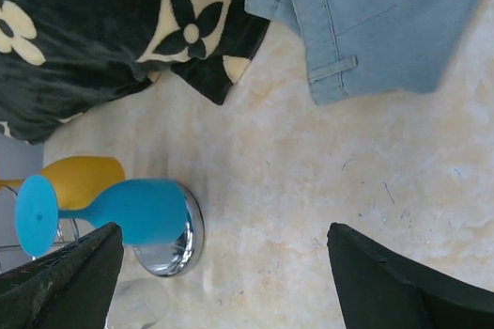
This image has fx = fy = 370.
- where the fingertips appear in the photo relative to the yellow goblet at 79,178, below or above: Below
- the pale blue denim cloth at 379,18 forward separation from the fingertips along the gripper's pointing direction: 11.0 inches
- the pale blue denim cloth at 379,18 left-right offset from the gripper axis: Right 5.9 inches
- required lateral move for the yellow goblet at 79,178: Left
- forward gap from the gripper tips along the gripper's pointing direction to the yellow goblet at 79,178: 8.8 inches
